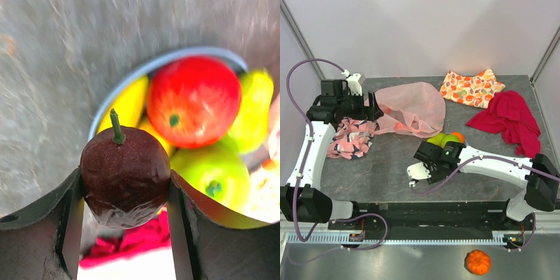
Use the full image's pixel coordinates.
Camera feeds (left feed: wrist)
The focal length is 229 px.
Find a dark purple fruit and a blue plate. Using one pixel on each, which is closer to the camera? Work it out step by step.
Dark purple fruit: pixel (125, 175), depth ~ 11.2 cm
Blue plate: pixel (109, 98), depth ~ 19.7 cm
Depths: 11.2 < 19.7
Closer: dark purple fruit
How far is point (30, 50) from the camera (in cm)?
17.6
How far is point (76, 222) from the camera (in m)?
0.10
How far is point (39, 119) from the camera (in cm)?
22.4
